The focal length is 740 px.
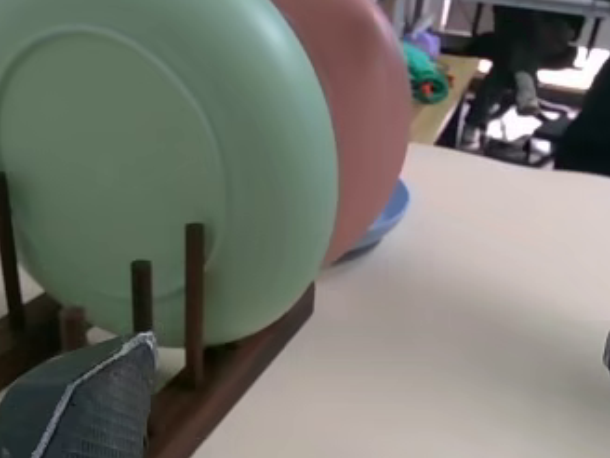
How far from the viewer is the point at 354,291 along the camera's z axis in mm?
424

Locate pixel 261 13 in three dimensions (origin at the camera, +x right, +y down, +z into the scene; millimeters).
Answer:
(-16, -78, 279)

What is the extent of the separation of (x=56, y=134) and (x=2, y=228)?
5.3cm

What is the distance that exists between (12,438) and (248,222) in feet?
0.743

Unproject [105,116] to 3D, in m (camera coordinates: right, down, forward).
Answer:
(-0.078, -0.044, 0.298)

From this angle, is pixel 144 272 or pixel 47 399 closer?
pixel 47 399

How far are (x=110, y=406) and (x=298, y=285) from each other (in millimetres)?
235

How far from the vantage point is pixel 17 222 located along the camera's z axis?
1.116ft

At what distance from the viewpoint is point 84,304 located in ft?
1.138

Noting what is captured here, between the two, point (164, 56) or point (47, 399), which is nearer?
point (47, 399)

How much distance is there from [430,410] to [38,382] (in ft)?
0.884

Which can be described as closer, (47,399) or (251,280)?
(47,399)

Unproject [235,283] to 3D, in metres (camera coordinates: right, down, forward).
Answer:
(-0.029, 0.023, 0.310)

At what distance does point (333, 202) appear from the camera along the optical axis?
1.007 feet

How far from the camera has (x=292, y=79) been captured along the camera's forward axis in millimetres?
283

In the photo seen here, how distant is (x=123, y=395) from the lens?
90 mm

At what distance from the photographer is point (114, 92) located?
29.2 cm

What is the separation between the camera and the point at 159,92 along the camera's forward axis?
28.6 centimetres

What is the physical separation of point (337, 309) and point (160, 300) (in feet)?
0.371

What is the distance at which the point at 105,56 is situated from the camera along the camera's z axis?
287 mm
